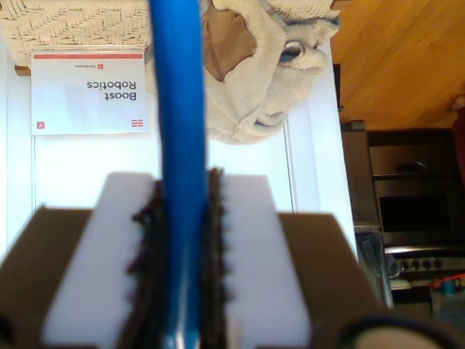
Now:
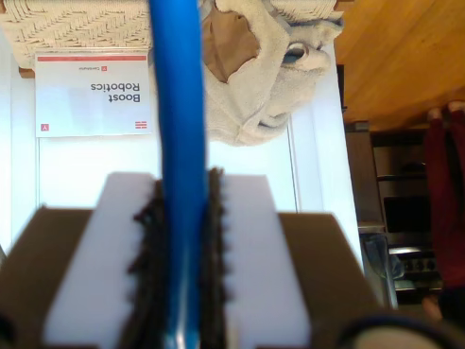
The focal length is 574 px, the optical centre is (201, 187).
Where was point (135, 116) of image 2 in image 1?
[131, 115]
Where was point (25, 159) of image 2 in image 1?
[20, 157]
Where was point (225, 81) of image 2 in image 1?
[221, 80]
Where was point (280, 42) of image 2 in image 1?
[276, 40]
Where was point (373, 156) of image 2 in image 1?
[369, 155]
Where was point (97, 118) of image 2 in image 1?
[93, 116]
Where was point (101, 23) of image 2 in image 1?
[97, 20]
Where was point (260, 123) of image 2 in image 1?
[256, 122]
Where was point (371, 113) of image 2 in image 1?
[368, 113]
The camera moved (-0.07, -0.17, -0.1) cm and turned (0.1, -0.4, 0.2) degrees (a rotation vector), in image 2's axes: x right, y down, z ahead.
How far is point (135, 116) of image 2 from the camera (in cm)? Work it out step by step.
Same point in image 1: (131, 115)
Lens distortion: small
Corrected for the turn = (131, 115) rotated by (-0.1, 0.4, -0.2) degrees = (135, 116)
Parallax in x = 135 - 135 = 0 px, too small to triangulate
Depth by eye: about 153.4 cm
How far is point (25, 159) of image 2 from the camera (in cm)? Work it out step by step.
Same point in image 1: (20, 157)
Lens distortion: small
Corrected for the turn = (20, 157) rotated by (-0.1, 0.4, -0.2) degrees = (24, 159)
Parallax in x = 24 - 25 = -1 px, too small to triangulate
Depth by eye: about 164.5 cm
